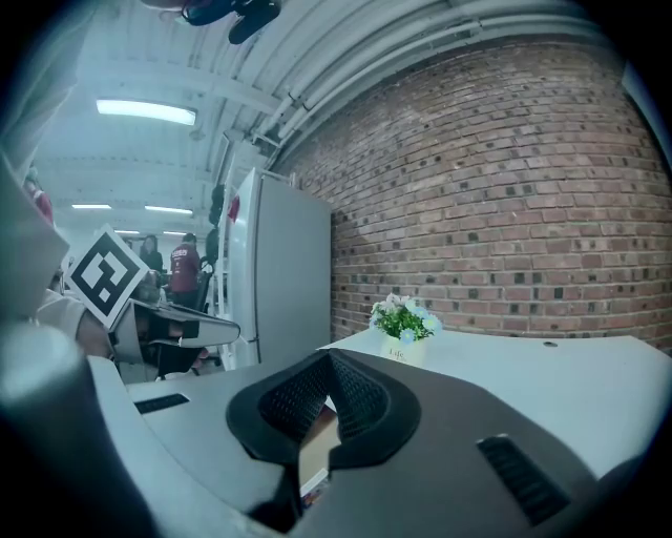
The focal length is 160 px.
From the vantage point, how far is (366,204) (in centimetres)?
89.8

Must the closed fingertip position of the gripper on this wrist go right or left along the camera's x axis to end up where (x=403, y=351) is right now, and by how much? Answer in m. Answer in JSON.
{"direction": "right", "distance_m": 0.183}

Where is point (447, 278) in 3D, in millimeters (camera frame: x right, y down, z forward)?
(490, 38, 605)

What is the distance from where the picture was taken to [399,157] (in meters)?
0.74

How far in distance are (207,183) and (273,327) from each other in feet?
9.91

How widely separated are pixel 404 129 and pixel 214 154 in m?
2.65

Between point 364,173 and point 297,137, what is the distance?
123.8 cm

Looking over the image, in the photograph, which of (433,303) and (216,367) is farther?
(216,367)

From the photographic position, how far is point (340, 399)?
8.2cm

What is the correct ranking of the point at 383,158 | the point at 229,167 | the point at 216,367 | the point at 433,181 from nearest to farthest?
the point at 433,181 < the point at 383,158 < the point at 216,367 < the point at 229,167

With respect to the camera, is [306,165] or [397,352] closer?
[397,352]

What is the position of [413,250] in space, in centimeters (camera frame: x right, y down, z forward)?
(37.6, -9.4, 71.6)

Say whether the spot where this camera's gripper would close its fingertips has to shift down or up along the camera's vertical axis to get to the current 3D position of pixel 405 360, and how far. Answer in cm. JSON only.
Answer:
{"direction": "down", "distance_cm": 18.1}

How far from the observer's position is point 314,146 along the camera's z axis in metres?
1.27

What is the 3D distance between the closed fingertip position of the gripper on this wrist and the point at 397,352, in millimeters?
356

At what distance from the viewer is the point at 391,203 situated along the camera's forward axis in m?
0.79

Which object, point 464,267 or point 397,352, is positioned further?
point 464,267

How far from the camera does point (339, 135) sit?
41.30 inches

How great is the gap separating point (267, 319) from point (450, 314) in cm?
84.2

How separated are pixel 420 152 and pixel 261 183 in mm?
824

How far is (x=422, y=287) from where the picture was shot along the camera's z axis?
0.68 metres

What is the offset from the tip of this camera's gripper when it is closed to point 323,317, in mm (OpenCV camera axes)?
(-64, 248, 868)

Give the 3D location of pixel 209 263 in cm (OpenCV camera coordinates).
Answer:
(-123.9, -6.9, 132.4)

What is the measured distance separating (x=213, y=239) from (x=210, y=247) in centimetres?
11.2

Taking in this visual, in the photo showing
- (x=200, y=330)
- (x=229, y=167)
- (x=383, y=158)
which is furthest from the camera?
(x=229, y=167)

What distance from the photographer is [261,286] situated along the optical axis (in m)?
0.70

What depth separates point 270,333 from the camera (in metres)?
0.72
